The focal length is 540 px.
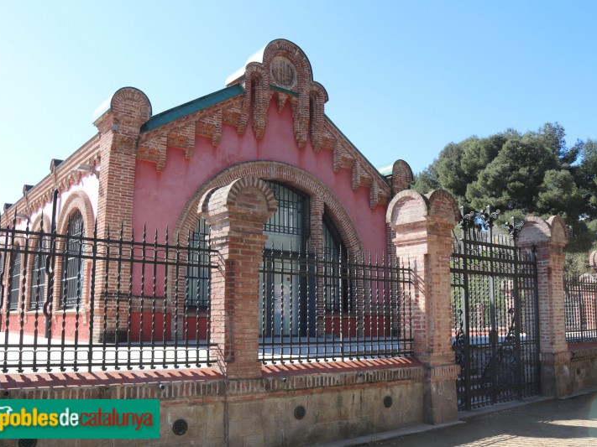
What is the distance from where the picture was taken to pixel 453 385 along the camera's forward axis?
8.27m

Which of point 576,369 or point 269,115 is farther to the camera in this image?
point 269,115

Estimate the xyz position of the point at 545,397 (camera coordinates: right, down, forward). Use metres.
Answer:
(4.64, 3.27, 10.24)

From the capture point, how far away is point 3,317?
51.1ft

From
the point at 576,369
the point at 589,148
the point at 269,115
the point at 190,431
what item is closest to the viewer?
the point at 190,431

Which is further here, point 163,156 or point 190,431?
point 163,156

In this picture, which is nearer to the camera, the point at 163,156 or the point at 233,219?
the point at 233,219

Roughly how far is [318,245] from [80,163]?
19.2ft

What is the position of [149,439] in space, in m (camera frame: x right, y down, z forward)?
(-1.48, 2.14, 5.37)

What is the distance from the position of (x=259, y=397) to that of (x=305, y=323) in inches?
276

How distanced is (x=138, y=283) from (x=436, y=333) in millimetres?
5757

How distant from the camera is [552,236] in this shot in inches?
415

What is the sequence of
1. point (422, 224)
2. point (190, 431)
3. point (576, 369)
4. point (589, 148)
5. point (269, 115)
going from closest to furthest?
point (190, 431) < point (422, 224) < point (576, 369) < point (269, 115) < point (589, 148)

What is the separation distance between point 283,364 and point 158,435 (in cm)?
180

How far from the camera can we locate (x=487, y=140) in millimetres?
30996

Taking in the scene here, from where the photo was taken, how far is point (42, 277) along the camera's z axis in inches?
546

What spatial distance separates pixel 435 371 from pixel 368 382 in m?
1.33

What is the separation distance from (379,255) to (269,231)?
3.41 m

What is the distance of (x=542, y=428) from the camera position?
308 inches

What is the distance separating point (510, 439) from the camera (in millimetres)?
7183

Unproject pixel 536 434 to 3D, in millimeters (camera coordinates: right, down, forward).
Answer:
(3262, 2895, 7451)

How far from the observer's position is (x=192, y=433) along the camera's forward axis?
567 centimetres

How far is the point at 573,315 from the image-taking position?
12338 millimetres
